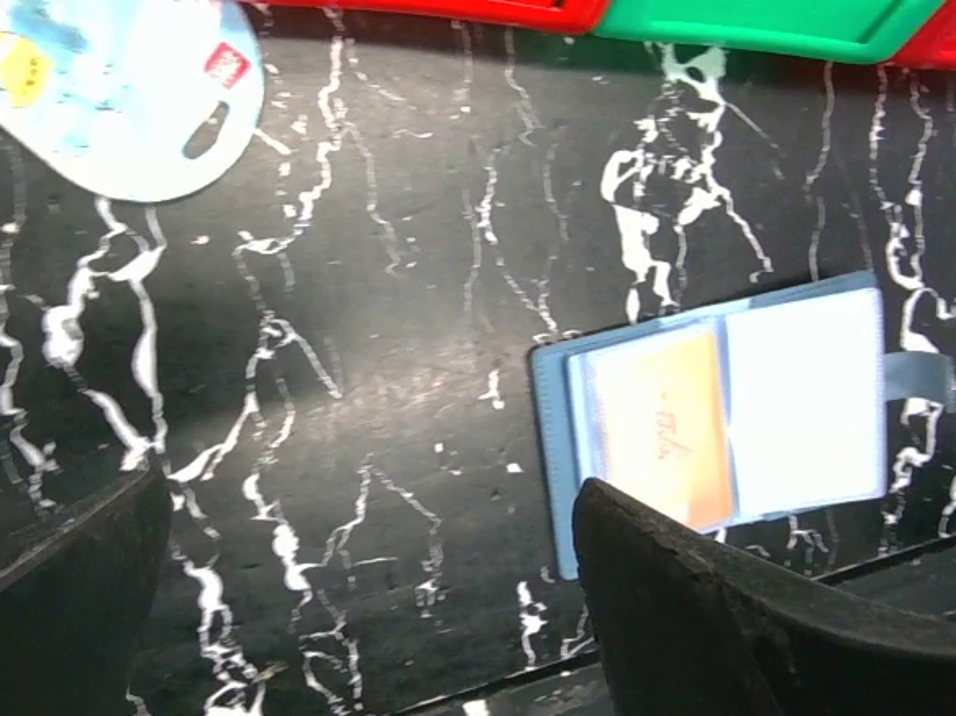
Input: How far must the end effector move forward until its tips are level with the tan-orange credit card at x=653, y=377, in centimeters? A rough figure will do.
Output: 11 centimeters
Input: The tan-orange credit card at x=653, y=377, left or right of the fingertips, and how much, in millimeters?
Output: Right 115 millimeters
